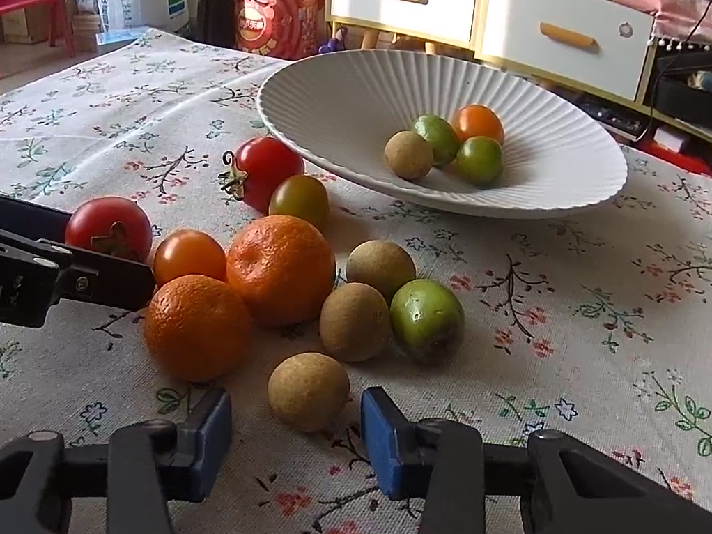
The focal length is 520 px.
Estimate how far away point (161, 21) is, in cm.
145.4
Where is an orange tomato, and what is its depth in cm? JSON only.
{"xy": [471, 121], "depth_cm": 27.8}
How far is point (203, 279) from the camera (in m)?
0.172
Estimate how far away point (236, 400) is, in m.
0.167
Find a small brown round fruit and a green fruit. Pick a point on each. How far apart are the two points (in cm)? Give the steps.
Small brown round fruit: pixel (308, 385), depth ≈ 14.6 cm
Green fruit: pixel (428, 316), depth ≈ 16.6 cm
Gap in the image plane ≈ 4.4 cm
Depth gap = 16.6 - 14.6 = 2.0 cm
Total distance = sqrt(gap in the image plane^2 + depth gap^2) = sqrt(4.4^2 + 2.0^2) = 4.8 cm
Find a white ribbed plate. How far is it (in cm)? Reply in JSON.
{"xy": [339, 105], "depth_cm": 30.2}
